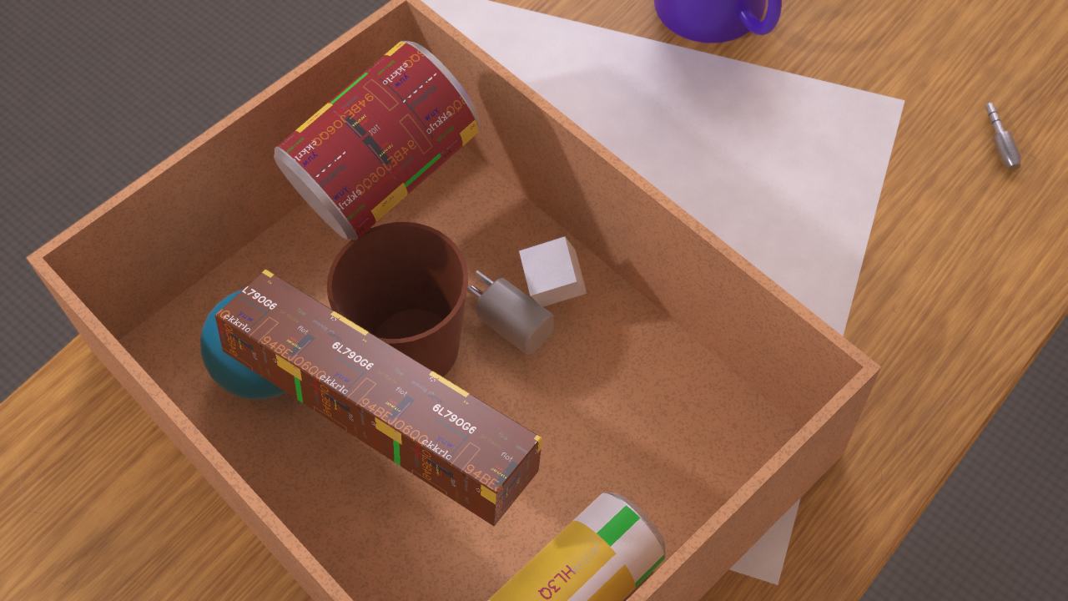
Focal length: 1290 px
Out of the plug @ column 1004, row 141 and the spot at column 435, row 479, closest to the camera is the spot at column 435, row 479.
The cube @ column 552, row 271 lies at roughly 818 mm from the camera.
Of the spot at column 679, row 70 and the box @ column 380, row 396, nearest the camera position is the box @ column 380, row 396.
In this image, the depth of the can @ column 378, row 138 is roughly 759 mm.
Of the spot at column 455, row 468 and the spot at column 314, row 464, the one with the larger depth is the spot at column 314, row 464.
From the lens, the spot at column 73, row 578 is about 789 mm away.
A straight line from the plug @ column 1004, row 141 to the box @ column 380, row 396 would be 493 mm long.
